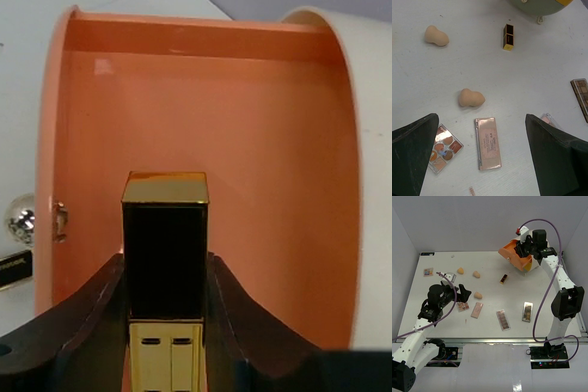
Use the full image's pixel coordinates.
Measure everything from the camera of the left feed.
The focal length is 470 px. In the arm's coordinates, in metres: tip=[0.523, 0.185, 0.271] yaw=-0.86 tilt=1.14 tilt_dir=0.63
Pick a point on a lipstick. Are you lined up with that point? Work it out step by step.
Lipstick: at (164, 247)
Spot straight below the gripper: (168, 264)
Error right in the image ≈ -0.004 m
Error up in the image ≈ 0.001 m
Image right, in the arm's axes = (cos(yaw), sin(yaw)) = (cos(-0.86), sin(-0.86)) = (0.652, -0.758)
Image up, in the arm's axes = (-sin(yaw), cos(yaw)) = (0.758, 0.652)
Move = error right × image right + error up × image up = -0.004 × (0.652, -0.758) + 0.001 × (0.758, 0.652) = (-0.002, 0.004) m
Target = tip + move = (0.523, 0.185) + (-0.002, 0.004) = (0.521, 0.189) m
Distance to move = √((-0.002)² + 0.004²) = 0.004 m
Lined up (within 0.02 m)? 0.004 < 0.02, so yes
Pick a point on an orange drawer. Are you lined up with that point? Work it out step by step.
Orange drawer: at (212, 98)
Spot straight below the gripper: (168, 264)
Error right in the image ≈ 0.024 m
Error up in the image ≈ 0.081 m
Image right, in the arm's axes = (cos(yaw), sin(yaw)) = (cos(-0.86), sin(-0.86)) = (0.652, -0.758)
Image up, in the arm's axes = (-sin(yaw), cos(yaw)) = (0.758, 0.652)
Move = error right × image right + error up × image up = 0.024 × (0.652, -0.758) + 0.081 × (0.758, 0.652) = (0.077, 0.035) m
Target = tip + move = (0.523, 0.185) + (0.077, 0.035) = (0.600, 0.220) m
Distance to move = √(0.077² + 0.035²) = 0.085 m
Lined up (within 0.02 m)? 0.085 ≥ 0.02, so no
